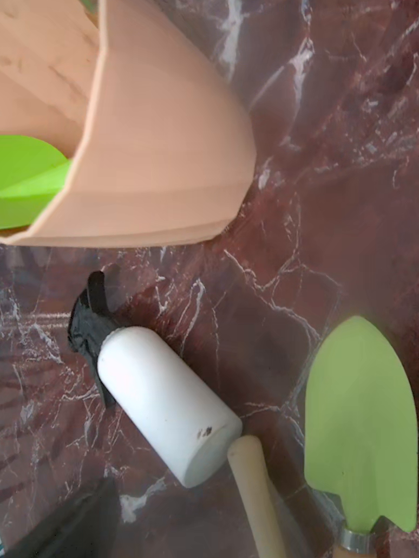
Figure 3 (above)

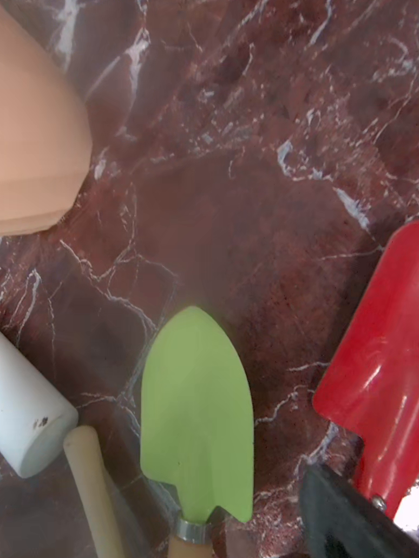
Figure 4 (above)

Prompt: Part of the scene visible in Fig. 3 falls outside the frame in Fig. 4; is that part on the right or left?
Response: left

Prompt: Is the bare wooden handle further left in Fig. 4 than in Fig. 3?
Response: yes

